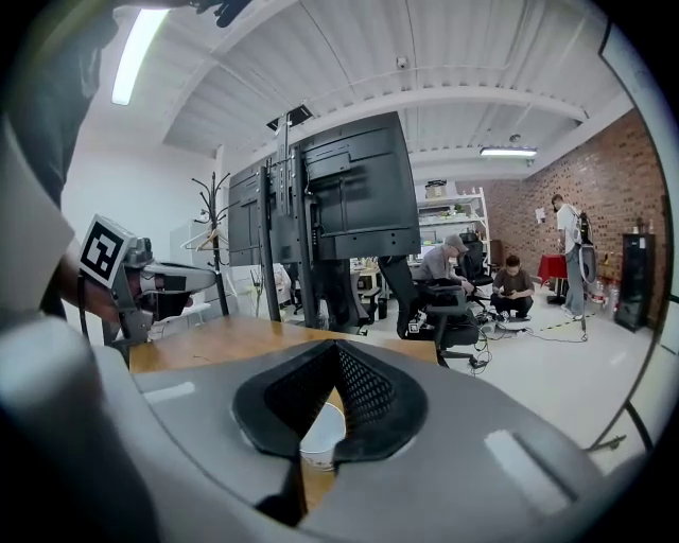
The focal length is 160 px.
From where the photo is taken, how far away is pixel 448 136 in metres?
1.831

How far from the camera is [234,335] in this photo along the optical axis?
1.772ft

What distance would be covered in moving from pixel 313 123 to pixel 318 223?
6.305 feet

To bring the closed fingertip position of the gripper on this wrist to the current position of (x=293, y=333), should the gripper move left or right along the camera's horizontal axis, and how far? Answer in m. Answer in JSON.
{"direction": "left", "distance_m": 0.162}

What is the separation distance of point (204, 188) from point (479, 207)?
4.401 metres

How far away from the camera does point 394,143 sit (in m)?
0.538

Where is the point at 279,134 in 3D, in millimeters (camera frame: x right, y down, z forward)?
(-292, -651, 626)

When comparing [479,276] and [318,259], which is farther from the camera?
[479,276]

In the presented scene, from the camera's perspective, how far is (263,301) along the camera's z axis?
2042 mm

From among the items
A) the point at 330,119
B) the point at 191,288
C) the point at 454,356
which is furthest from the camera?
the point at 330,119

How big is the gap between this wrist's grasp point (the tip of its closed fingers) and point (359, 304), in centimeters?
110.6

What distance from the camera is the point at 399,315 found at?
3.534 ft

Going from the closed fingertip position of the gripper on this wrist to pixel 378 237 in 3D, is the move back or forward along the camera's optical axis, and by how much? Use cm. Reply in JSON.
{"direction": "forward", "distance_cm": 47.3}

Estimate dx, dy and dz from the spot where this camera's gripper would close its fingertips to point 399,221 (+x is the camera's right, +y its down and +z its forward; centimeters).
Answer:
(23.2, -22.2, 45.7)

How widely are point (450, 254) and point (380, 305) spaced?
1111 millimetres

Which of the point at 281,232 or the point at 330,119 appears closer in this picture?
the point at 281,232

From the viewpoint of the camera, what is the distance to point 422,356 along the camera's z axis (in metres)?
0.344

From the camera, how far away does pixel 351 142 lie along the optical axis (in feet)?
1.954

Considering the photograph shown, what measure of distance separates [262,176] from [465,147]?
11.380ft

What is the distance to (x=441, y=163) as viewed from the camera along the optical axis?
94.11 inches

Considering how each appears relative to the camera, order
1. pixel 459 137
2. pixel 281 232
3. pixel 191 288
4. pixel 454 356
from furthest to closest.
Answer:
pixel 459 137
pixel 454 356
pixel 281 232
pixel 191 288

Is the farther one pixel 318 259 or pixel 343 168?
pixel 318 259

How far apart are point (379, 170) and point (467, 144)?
3.071m

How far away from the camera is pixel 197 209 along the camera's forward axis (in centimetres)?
164.9

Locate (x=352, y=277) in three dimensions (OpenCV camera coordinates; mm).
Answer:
(98, 78, 1127)

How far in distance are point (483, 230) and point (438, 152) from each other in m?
1.634

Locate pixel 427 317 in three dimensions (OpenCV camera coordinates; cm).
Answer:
(57.1, 33.3, 93.4)
